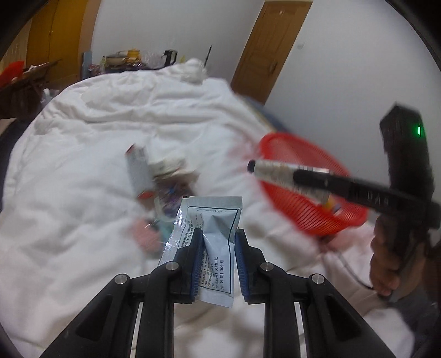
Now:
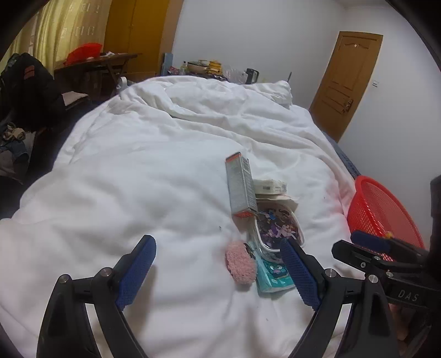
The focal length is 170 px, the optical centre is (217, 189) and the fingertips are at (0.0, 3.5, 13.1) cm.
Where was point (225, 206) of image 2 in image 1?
[128, 193]
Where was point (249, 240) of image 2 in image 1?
[156, 215]
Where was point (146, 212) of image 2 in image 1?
[70, 215]
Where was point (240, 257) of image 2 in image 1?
[143, 230]
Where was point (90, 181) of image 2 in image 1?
[30, 205]
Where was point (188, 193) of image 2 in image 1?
[96, 191]
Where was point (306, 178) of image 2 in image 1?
[206, 148]
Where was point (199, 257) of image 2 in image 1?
[110, 238]
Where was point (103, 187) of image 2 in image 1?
[39, 207]
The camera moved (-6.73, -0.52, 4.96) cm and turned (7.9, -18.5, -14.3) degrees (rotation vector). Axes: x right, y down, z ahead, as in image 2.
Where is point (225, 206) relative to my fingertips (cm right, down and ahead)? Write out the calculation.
Same point in image 1: (128, 193)
Lens distortion: too large to triangulate
Depth ≈ 21.8 cm
Right of the camera = (x - centre x) * depth / focal length = (225 - 217) * 21.8 / 170 = 1.0 cm
Down from the camera = (y - centre y) * depth / focal length = (206 - 189) * 21.8 / 170 = 2.2 cm
From the fingertips = (right, down, depth) - fingertips = (1.0, 2.2, 21.8) - (0.0, 3.5, 13.1) = (1.0, -1.3, 8.7) cm
Between the fingers? no
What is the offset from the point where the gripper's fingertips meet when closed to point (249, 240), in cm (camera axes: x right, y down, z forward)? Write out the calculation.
Same point in image 1: (156, 215)
Lens distortion: too large to triangulate
Depth ≈ 21.7 cm
Right of the camera ≈ 4.3 cm
Down from the camera ≈ 6.8 cm
From the fingertips = (right, down, depth) - fingertips = (4.3, 6.8, 21.7) - (0.0, 3.5, 13.1) = (4.3, 3.3, 8.6) cm
Between the fingers? no
